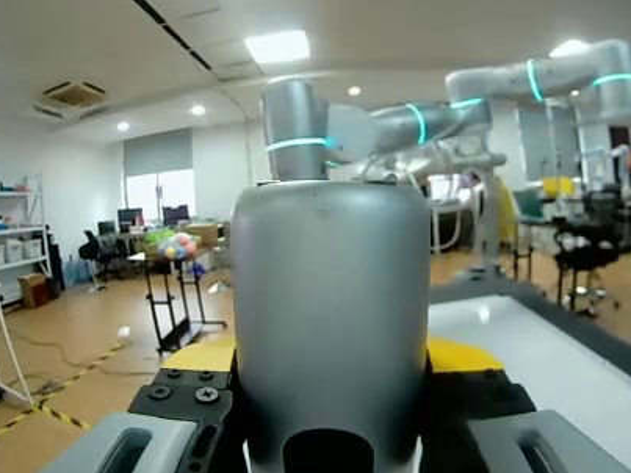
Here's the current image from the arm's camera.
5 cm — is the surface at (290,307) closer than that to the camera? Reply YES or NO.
NO.

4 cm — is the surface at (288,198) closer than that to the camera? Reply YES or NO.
NO.

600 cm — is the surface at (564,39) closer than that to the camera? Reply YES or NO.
YES.

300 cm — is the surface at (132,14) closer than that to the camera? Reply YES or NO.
YES.

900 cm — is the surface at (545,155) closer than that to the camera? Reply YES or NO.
YES.

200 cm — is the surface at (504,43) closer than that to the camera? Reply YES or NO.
NO.

